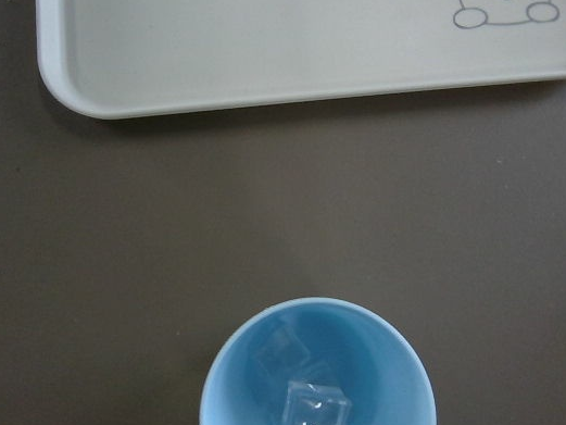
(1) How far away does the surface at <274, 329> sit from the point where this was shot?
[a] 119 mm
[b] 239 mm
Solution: b
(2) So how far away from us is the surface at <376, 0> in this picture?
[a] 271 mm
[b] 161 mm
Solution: a
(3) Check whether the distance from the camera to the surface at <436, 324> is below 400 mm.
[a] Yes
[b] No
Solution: a
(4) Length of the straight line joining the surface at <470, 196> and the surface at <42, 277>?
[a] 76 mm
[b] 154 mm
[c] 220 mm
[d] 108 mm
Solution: c
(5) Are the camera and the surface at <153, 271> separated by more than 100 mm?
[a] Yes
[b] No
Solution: a
